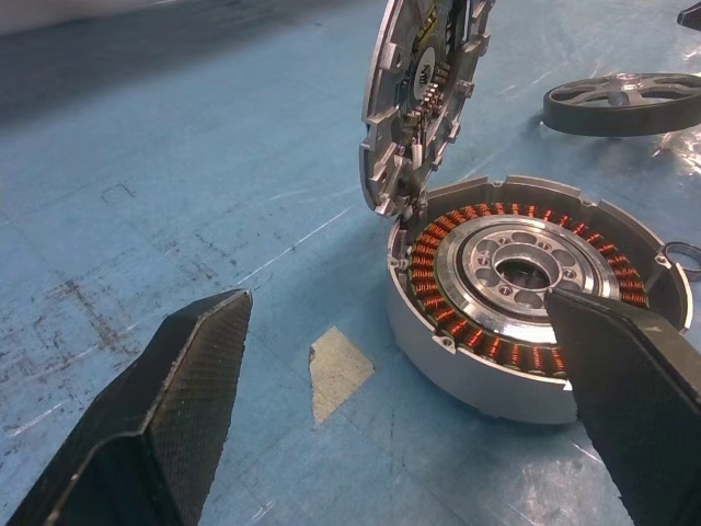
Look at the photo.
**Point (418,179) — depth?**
6.1 in.

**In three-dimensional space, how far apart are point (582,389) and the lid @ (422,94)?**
3.9 in.

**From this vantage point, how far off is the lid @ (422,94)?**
5.5 in.

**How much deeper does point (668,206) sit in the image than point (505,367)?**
3.5 in.

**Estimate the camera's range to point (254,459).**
5.0 in.

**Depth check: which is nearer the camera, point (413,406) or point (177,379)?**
Point (177,379).

